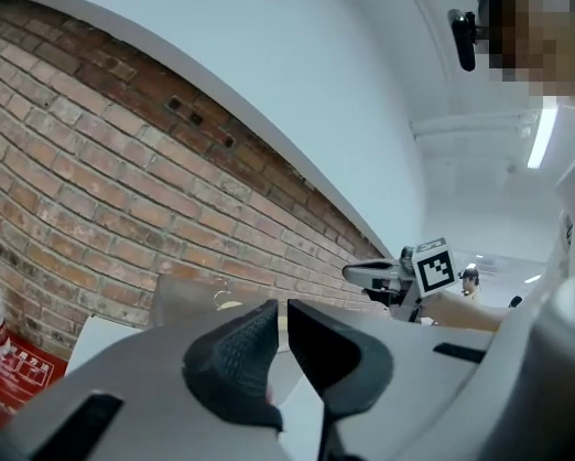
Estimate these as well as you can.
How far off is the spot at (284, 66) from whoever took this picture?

0.372 metres.

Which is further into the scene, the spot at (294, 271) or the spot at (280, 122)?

The spot at (294, 271).

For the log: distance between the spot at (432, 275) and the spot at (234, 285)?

0.532 metres.

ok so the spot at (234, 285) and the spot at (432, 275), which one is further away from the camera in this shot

The spot at (234, 285).

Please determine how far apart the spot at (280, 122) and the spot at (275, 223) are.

0.342 metres.

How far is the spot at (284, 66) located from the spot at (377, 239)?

1.011 metres.

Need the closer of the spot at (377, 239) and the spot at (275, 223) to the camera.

The spot at (275, 223).

